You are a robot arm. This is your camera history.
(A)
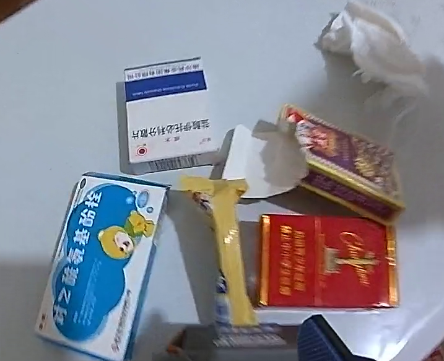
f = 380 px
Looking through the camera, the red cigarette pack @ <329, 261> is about 21.5 cm away.
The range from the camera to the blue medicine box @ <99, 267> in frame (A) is 21.5 cm.
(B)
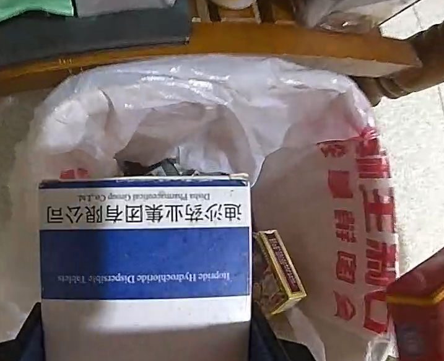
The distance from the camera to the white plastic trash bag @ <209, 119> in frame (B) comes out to 24.9 cm.
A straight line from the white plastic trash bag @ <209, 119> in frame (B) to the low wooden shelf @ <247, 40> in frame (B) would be 7.6 cm long.
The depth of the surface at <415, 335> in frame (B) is 10.5 cm.
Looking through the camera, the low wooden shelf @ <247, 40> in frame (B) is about 27.5 cm away.
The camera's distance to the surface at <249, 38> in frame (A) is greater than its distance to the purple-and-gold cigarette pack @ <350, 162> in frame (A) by 9.7 cm.
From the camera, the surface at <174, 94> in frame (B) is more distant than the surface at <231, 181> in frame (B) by 9.4 cm.
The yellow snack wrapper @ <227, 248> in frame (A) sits 20.1 cm from the camera.
